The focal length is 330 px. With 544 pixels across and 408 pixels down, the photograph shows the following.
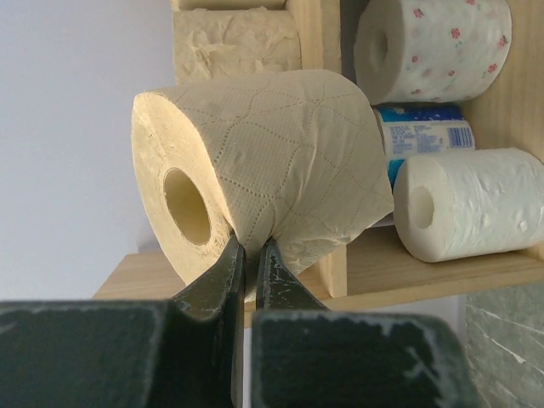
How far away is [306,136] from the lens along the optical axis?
150 mm

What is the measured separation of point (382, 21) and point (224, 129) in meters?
0.291

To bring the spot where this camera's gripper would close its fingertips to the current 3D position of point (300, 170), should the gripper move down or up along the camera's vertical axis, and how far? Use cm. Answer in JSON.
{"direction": "up", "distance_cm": 3.4}

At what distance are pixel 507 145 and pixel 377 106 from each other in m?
0.138

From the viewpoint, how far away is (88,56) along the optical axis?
39.5cm

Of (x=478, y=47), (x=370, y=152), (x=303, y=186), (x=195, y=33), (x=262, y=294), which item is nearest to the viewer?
(x=262, y=294)

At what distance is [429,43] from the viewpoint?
30.8 cm

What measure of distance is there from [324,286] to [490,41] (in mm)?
285

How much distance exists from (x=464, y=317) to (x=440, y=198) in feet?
1.044

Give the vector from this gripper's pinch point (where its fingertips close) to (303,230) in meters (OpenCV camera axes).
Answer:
(0.014, -0.008, 0.001)

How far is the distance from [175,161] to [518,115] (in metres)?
0.341

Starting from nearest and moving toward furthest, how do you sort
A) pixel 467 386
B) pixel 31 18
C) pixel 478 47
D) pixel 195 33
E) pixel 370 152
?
pixel 467 386 < pixel 370 152 < pixel 195 33 < pixel 478 47 < pixel 31 18

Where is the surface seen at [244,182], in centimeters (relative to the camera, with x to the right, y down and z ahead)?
(-1.0, -0.9, 12.8)

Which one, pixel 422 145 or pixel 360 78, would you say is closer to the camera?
pixel 422 145

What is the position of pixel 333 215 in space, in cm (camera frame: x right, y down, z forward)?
(3.1, 0.5, 16.2)

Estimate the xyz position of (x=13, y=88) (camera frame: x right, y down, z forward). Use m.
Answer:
(-0.302, -0.138, 0.385)

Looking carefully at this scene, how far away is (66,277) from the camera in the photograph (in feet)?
1.406

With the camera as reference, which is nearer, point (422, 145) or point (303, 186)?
point (303, 186)

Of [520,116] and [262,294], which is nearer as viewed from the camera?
[262,294]

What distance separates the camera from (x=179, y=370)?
4.2 cm

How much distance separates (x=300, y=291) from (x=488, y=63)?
0.360m

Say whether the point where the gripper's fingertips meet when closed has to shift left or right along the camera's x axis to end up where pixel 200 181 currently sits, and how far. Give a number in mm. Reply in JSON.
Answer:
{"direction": "left", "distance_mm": 31}

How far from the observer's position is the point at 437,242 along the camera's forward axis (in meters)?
0.305

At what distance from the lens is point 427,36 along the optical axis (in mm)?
306

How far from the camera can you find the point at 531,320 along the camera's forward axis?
400 mm

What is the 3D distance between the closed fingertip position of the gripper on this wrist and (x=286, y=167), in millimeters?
37

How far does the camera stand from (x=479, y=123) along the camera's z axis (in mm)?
368
